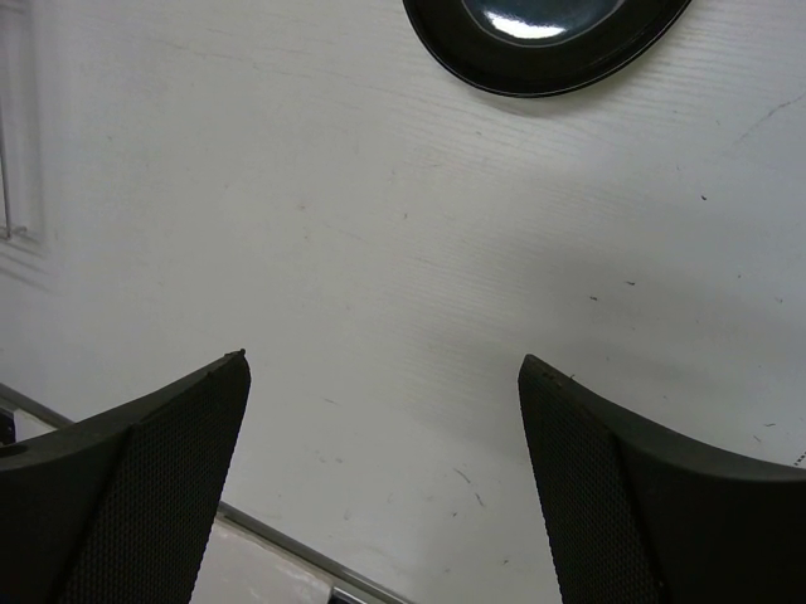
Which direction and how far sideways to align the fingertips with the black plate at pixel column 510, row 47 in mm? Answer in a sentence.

For the fingers to line up with the black plate at pixel column 510, row 47, the hand should shift 60 millimetres to the right.

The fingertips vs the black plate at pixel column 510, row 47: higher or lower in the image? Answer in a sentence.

The fingertips are lower in the image.

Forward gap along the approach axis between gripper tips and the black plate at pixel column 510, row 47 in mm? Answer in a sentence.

Projected onto the approach axis, the distance from the fingertips to the black plate at pixel column 510, row 47 comes to 180 millimetres.

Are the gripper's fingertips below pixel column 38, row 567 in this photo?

No.

